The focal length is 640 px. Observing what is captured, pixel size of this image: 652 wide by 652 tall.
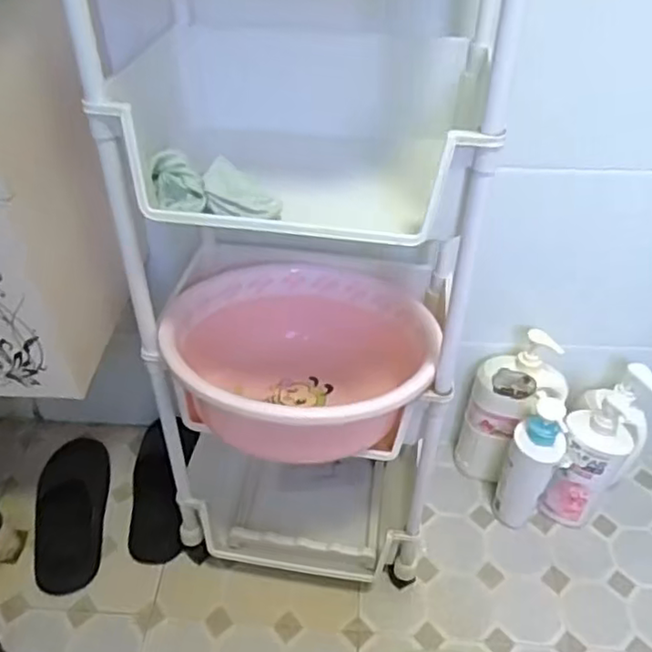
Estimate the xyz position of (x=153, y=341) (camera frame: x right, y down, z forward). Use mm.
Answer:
(-185, 16, 690)

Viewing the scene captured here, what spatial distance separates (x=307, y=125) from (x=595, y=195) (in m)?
0.518

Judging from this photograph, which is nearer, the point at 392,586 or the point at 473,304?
the point at 392,586

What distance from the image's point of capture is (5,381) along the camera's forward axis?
0.692 meters

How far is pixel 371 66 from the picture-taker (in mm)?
700

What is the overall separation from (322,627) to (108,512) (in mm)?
383

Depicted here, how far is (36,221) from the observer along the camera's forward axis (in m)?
0.588

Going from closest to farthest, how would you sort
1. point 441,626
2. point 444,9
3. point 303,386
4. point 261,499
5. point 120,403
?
point 444,9 → point 303,386 → point 441,626 → point 261,499 → point 120,403

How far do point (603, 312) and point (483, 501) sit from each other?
36.5cm

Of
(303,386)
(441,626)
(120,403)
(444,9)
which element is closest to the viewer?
(444,9)

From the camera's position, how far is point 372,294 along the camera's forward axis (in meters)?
0.828

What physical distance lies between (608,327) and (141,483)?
79.7cm

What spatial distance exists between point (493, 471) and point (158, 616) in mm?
550

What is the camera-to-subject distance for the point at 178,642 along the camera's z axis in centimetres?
89.0

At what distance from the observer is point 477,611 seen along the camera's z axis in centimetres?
92.7

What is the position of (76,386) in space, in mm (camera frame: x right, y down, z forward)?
(-269, 65, 696)

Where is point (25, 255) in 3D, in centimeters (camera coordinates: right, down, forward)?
(-27.9, -6.5, 59.8)

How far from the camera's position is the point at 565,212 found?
1.010 m

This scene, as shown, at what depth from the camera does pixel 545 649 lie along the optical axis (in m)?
0.890

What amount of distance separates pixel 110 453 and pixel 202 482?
0.234m

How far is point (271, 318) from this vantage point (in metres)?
0.811

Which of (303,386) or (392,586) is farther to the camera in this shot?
(392,586)

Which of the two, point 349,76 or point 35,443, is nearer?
point 349,76
